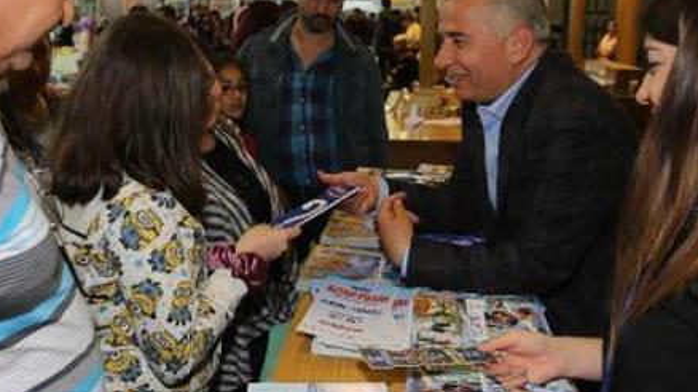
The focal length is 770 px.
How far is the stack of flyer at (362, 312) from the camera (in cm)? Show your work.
Opposite edges: (297, 326), (413, 337)
True size ≈ 26.0 cm
Size in pixels = √((413 - 297)² + (337 - 326)²) = 117 px
Distance from the camera = focal length × true size / size in pixels = 770 × 26.0 / 117 = 171.1 cm
